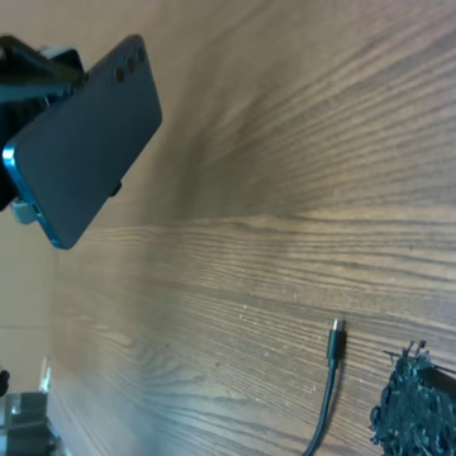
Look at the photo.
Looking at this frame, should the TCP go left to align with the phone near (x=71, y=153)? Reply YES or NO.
YES
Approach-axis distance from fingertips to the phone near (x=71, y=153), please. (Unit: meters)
Around 0.162 meters to go.
